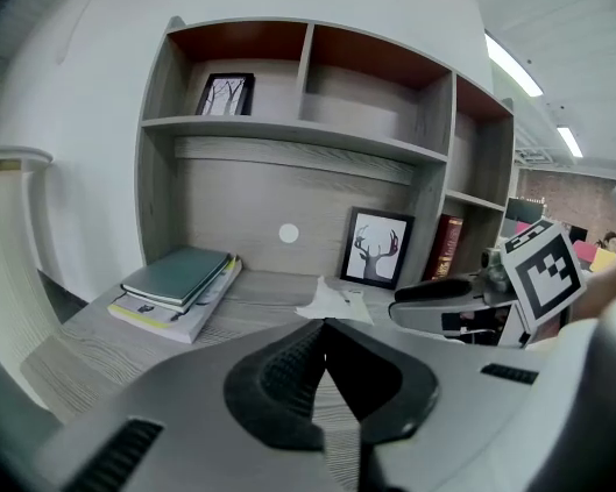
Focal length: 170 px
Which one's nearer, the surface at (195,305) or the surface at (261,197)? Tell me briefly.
The surface at (195,305) is closest.
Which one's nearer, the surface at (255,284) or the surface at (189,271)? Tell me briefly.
The surface at (189,271) is closest.
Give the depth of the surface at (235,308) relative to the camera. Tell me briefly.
It's roughly 12.7 in from the lens.
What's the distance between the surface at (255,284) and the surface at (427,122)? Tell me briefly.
I'd say 22.1 in.
